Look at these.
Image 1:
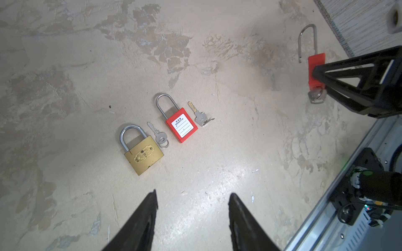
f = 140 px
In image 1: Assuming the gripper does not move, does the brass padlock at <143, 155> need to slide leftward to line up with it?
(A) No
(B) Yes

A

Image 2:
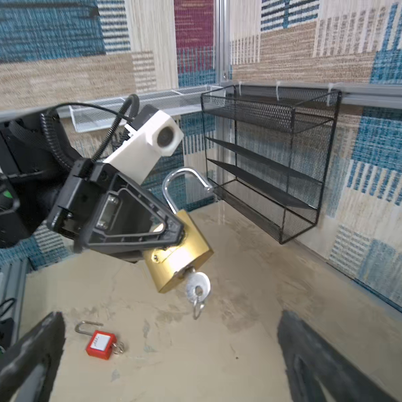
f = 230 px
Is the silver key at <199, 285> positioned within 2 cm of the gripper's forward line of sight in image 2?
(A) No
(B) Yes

A

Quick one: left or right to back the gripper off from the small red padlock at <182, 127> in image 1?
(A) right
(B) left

A

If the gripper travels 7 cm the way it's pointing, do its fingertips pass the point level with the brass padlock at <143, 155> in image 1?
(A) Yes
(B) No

B

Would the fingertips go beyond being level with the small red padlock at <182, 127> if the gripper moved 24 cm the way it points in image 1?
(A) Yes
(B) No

A

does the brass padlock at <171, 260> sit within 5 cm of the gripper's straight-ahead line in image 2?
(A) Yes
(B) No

A

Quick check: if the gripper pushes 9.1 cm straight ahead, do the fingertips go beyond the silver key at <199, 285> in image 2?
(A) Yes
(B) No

A

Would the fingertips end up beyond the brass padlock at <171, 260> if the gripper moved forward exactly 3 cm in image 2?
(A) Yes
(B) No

B

